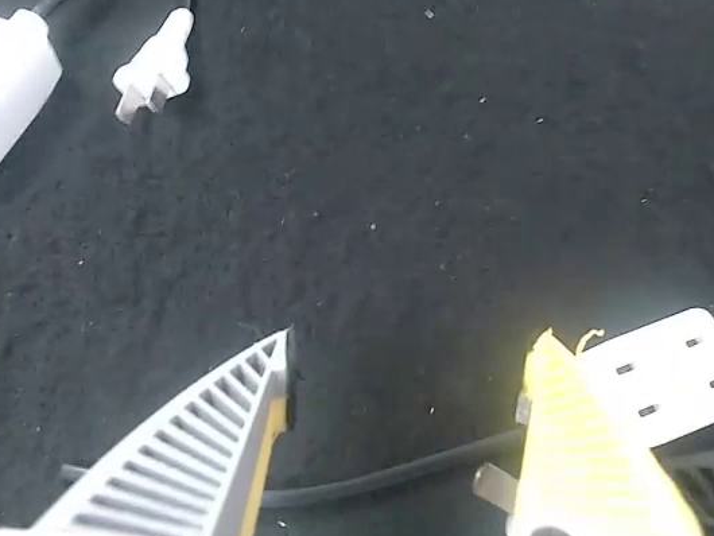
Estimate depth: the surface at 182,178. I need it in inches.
About 8.1 inches.

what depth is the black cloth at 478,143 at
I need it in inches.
About 8.7 inches.

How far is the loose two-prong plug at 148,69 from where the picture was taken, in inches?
About 8.0 inches.

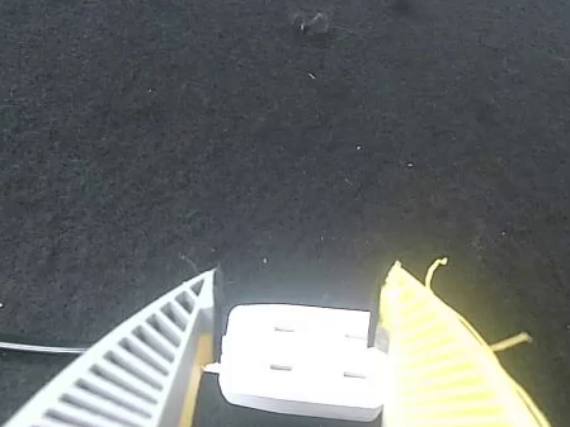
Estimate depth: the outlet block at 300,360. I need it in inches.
About 6.8 inches.

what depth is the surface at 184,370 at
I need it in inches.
About 3.9 inches.

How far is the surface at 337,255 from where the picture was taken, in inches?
About 8.6 inches.

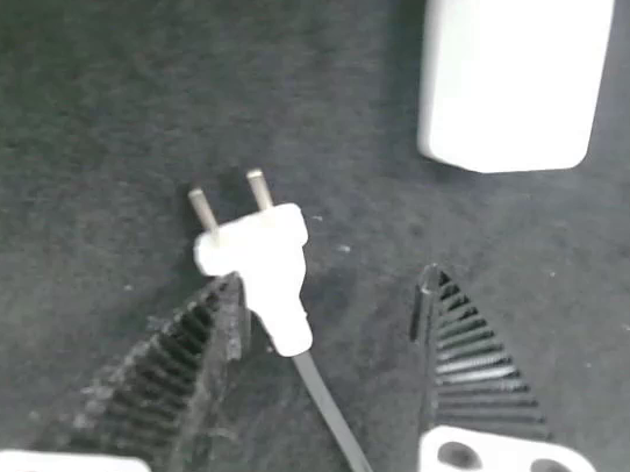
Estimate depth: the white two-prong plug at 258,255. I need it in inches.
About 4.6 inches.

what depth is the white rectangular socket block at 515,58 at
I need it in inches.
About 4.2 inches.

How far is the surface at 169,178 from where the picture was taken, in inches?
About 4.3 inches.

